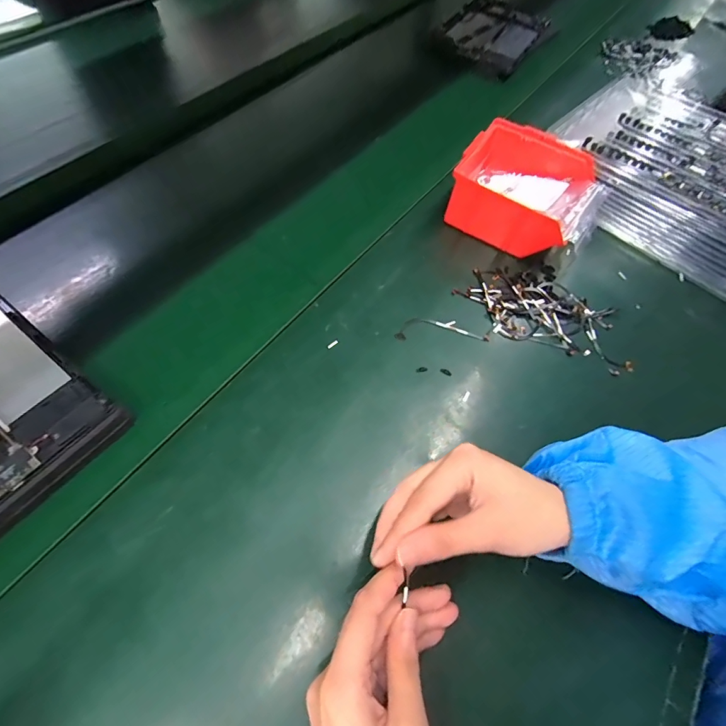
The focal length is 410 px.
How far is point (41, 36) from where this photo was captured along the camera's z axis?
67.3cm

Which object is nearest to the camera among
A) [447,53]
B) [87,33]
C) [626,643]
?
[626,643]

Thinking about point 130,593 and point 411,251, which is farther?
point 411,251

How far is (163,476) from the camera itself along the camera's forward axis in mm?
302

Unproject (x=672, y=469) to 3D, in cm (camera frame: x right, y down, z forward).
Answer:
(19.3, 6.6, 25.4)

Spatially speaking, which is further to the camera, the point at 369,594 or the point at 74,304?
the point at 74,304

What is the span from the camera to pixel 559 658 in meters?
0.346

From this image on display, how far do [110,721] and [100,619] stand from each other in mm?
54

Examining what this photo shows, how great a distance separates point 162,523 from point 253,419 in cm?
9.6

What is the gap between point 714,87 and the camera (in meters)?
0.694

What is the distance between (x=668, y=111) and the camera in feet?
1.638

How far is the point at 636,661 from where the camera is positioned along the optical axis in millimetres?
321

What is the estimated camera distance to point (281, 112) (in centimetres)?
55.4

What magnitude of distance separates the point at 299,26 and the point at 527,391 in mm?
1089

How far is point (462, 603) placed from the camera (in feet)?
1.274

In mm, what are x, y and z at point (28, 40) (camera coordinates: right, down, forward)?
(-549, -529, 668)

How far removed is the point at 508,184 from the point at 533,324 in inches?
7.09

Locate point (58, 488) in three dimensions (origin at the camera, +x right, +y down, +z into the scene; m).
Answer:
(-0.224, 0.092, 0.299)

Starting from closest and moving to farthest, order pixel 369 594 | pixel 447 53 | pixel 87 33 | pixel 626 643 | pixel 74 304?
pixel 369 594 < pixel 626 643 < pixel 74 304 < pixel 447 53 < pixel 87 33

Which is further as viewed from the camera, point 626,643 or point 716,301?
point 716,301

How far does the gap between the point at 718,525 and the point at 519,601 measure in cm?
19.1

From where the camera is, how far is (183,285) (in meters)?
0.414

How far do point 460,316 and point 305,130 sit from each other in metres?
0.371
